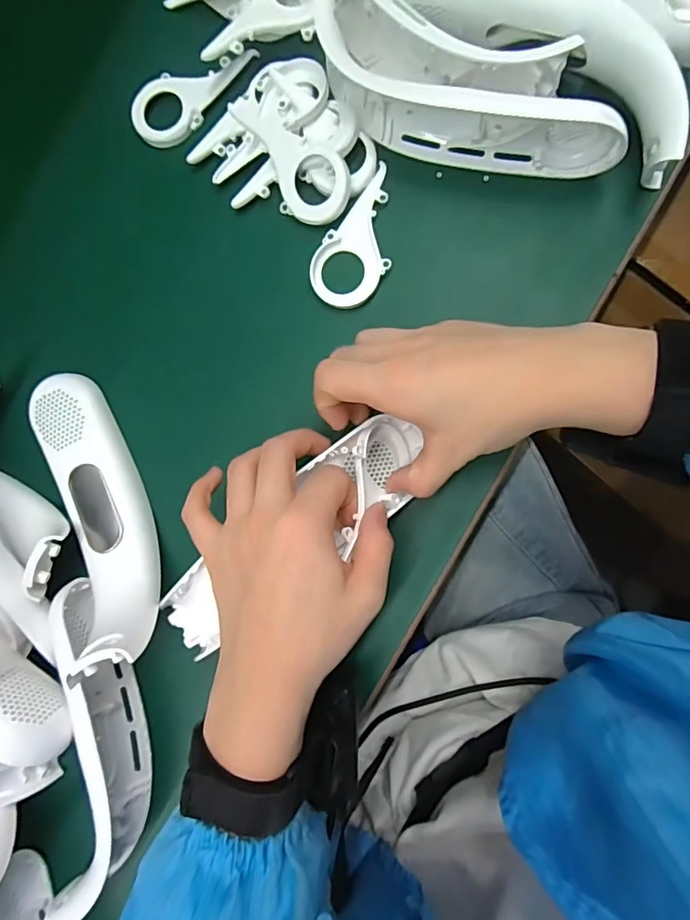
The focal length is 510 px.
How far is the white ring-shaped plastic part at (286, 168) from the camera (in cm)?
33.0
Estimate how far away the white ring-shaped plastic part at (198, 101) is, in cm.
34.9
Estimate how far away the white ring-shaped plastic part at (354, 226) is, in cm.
32.7
